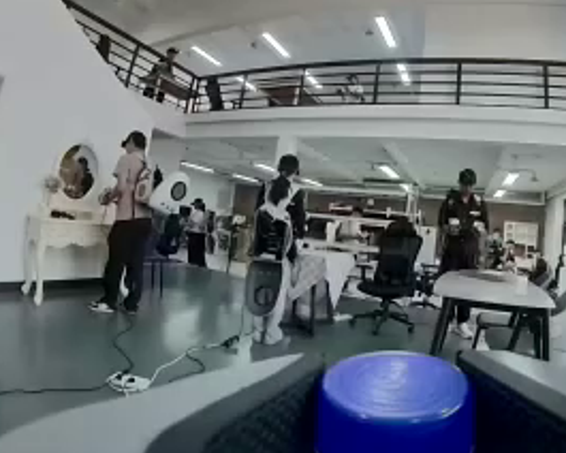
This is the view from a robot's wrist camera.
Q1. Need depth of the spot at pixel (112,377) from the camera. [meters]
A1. 1.848 meters

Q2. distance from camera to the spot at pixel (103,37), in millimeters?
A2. 5278 millimeters

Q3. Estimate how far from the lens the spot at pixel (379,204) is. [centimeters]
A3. 662.6 centimeters

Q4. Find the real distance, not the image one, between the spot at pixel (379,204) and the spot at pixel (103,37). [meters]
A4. 6.247 meters

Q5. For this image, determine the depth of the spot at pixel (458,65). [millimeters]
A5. 3915 millimeters

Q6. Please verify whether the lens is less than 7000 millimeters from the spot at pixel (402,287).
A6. yes

